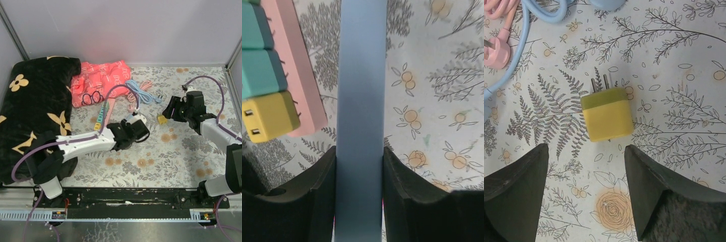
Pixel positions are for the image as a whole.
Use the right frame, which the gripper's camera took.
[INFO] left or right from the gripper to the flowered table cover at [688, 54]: right
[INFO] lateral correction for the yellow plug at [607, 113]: right
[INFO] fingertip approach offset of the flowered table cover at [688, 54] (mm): 90
